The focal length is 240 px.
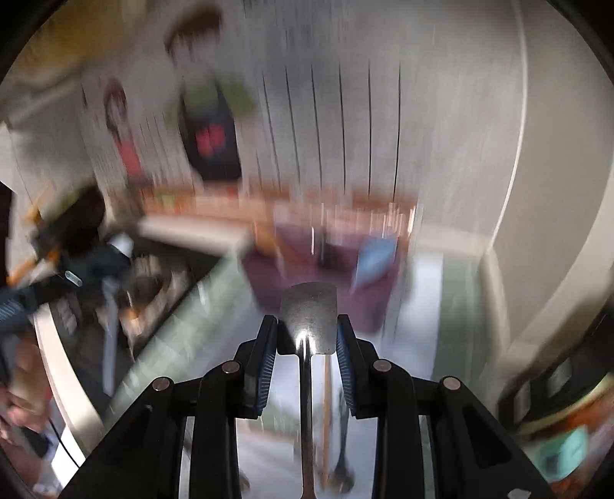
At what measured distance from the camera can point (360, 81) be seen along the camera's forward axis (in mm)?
246

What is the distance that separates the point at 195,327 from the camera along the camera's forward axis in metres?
0.326

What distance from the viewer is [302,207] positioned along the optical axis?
43.5cm

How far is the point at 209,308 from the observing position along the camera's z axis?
35.3 centimetres

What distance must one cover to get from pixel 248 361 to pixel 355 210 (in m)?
0.352

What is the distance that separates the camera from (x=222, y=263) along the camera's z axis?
0.407 metres

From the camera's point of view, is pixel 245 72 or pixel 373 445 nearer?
pixel 373 445

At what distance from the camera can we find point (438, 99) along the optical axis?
0.219 metres

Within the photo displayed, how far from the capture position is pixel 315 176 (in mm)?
383

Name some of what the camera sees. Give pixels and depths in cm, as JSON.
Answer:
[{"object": "blurred bench", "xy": [426, 307], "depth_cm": 30.8}, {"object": "metal spatula", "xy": [308, 323], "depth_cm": 11.6}]

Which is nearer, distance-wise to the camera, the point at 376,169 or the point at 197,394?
the point at 197,394

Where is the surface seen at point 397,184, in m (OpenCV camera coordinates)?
(0.142, -0.118, 0.333)

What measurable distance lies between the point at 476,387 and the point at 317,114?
42.7 centimetres

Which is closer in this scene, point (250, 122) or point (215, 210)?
point (250, 122)

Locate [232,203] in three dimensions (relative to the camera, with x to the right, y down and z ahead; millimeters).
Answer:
(-163, -128, 496)

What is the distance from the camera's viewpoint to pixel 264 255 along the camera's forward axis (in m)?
0.313

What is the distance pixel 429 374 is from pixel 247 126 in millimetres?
470

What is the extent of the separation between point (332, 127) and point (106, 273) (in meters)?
0.333
